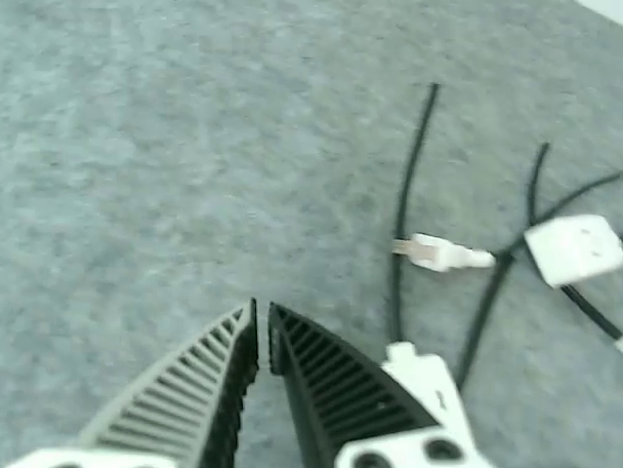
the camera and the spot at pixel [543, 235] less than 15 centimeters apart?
no
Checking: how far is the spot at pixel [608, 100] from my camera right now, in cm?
Roughly 31.5 centimeters from the viewpoint.
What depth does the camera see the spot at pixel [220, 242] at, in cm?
20.6 centimeters or so.
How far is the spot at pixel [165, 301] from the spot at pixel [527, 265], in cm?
approx 18.4 centimeters
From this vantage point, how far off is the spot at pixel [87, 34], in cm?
Approximately 22.5 centimeters.
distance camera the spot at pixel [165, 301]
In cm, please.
19.0 centimeters or so.
